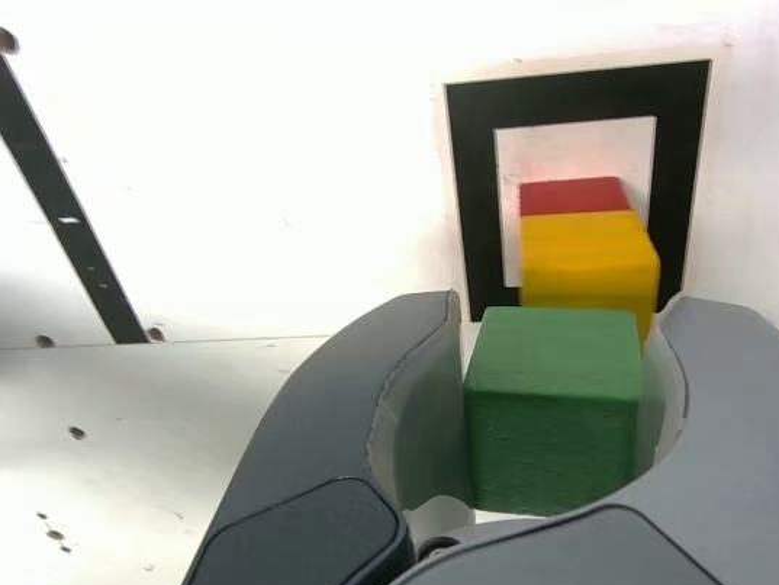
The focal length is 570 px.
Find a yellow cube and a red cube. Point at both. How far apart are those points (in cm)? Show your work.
Yellow cube: at (589, 267), depth ≈ 16.9 cm
Red cube: at (573, 196), depth ≈ 21.8 cm
Difference in the image plane ≈ 3.5 cm
Depth difference = 21.8 - 16.9 = 4.9 cm
Distance = √(difference in the image plane² + depth difference²) = √(3.5² + 4.9²) = 6.0 cm
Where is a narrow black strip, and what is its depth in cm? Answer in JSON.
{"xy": [57, 218], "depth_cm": 25.7}
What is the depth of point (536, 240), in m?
0.18
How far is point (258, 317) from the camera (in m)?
0.28
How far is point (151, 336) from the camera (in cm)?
29.2
